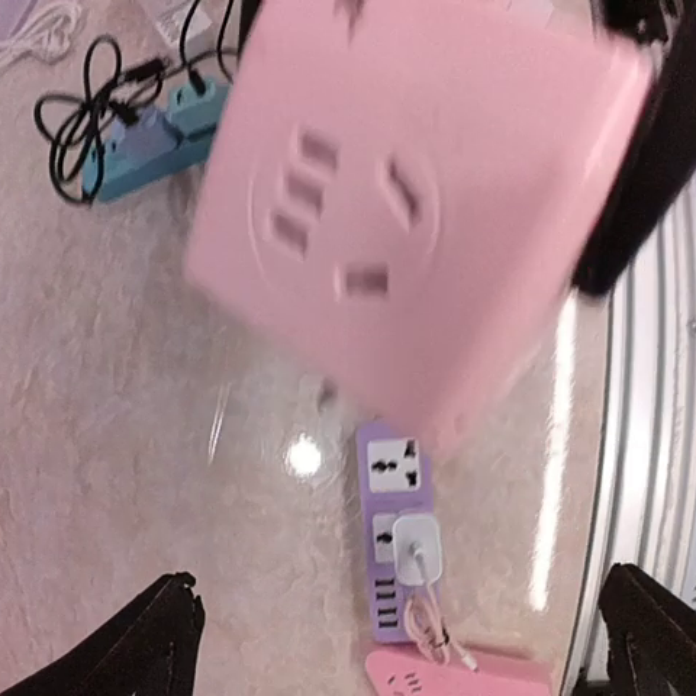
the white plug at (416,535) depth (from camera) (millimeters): 288
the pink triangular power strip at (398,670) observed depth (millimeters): 311
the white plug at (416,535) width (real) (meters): 0.028
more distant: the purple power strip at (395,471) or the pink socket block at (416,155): purple power strip
